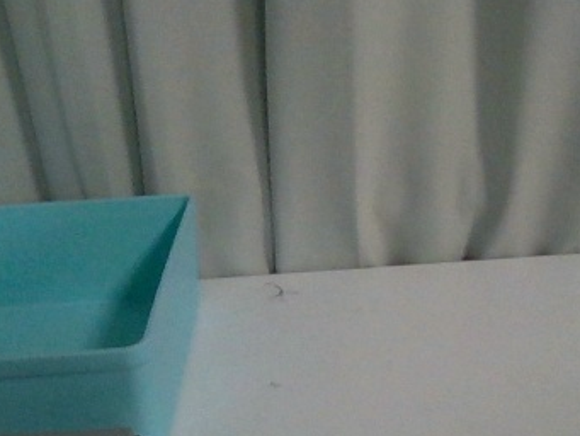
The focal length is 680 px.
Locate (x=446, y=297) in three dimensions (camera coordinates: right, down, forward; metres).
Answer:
(0.149, 0.075, 0.631)

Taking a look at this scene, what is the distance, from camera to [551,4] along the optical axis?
562mm

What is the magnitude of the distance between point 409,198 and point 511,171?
0.331 feet

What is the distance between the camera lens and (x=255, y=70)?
61.3cm

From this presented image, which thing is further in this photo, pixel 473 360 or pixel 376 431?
pixel 473 360

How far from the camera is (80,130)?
60.9 centimetres

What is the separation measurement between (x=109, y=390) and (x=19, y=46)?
31.3 centimetres

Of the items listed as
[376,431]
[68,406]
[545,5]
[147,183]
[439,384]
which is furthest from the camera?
[147,183]

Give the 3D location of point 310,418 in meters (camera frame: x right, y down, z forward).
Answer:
(0.015, 0.149, 0.494)

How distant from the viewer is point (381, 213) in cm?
67.7

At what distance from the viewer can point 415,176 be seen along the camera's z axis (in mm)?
655

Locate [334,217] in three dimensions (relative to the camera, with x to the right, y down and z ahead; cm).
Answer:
(4.4, 0.0, 66.3)

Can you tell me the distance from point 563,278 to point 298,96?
0.313 metres

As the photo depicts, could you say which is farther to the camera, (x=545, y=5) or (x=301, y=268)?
(x=301, y=268)

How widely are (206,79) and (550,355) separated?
373 mm

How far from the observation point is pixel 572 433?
457 mm

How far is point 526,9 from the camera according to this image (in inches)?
22.41

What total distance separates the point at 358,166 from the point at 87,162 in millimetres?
242

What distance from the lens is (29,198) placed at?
2.132ft

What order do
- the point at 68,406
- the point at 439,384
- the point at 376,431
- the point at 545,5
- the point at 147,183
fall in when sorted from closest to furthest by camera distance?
the point at 68,406 < the point at 376,431 < the point at 439,384 < the point at 545,5 < the point at 147,183

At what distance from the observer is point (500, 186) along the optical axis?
0.656 metres

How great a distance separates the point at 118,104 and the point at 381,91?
22.9 cm

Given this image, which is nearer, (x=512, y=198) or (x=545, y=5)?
(x=545, y=5)
